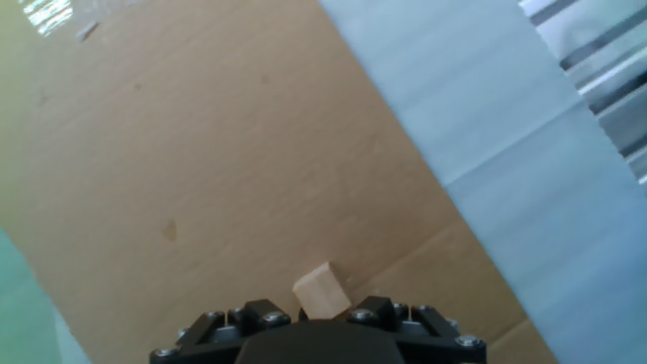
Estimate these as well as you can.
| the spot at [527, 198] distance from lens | 338 mm. |
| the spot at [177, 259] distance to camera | 334 mm. |
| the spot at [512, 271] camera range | 337 mm. |
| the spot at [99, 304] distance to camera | 334 mm. |
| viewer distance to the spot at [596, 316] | 335 mm. |
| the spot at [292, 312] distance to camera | 332 mm. |
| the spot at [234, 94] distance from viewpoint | 337 mm. |
